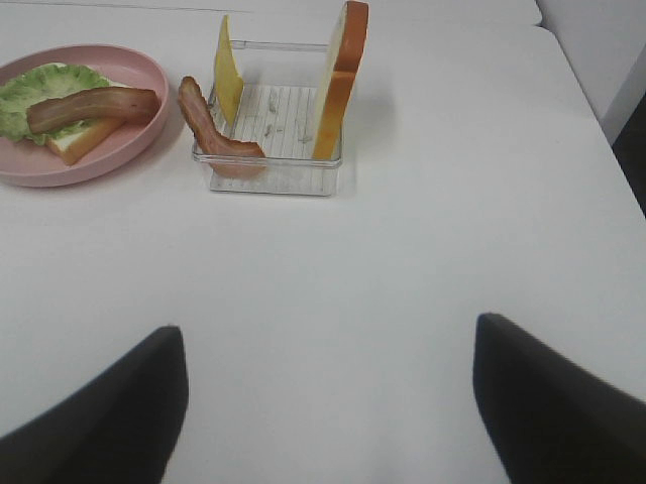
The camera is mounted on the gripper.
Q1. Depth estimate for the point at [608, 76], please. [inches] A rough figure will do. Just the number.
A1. 21

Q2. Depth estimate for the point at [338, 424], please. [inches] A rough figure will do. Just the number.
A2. 13

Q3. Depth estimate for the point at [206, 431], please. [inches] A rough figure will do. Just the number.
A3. 13

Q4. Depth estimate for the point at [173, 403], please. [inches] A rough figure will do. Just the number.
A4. 4

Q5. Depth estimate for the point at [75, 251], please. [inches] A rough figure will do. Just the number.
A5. 17

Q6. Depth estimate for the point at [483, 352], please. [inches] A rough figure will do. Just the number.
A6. 4

